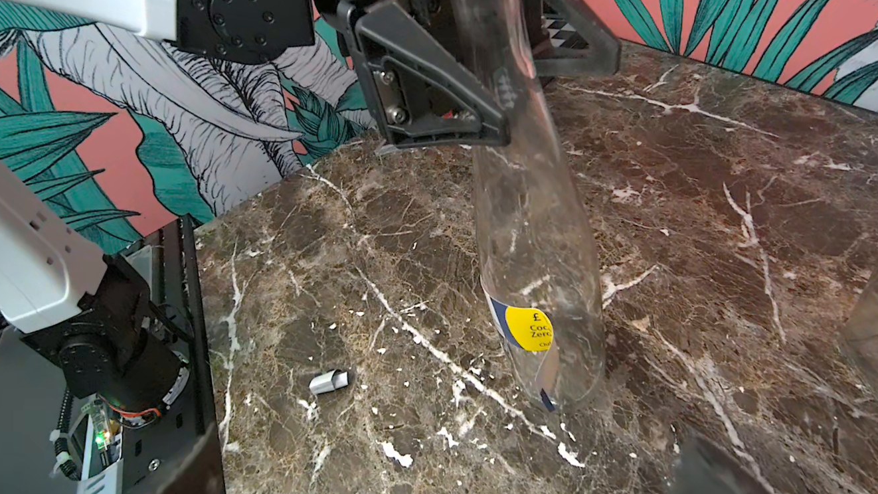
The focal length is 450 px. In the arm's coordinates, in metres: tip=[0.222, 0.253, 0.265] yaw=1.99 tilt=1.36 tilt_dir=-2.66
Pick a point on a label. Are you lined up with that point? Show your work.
Label: at (531, 343)
Where the gripper would land if lowered vertically: below the image
Error right in the image ≈ 0.016 m
Error up in the image ≈ 0.114 m
Image right, in the arm's axes = (cos(yaw), sin(yaw)) = (cos(1.99), sin(1.99)) = (-0.407, 0.913)
Image up, in the arm's axes = (-sin(yaw), cos(yaw)) = (-0.913, -0.407)
Move = error right * image right + error up * image up = 0.016 * (-0.407, 0.913) + 0.114 * (-0.913, -0.407) = (-0.111, -0.032) m
New position = tip + move = (0.222, 0.253) + (-0.111, -0.032) = (0.111, 0.221) m
Length of the move = sqrt((-0.111)^2 + (-0.032)^2) = 0.116 m
Lined up (within 0.02 m)? 0.116 >= 0.02, so no
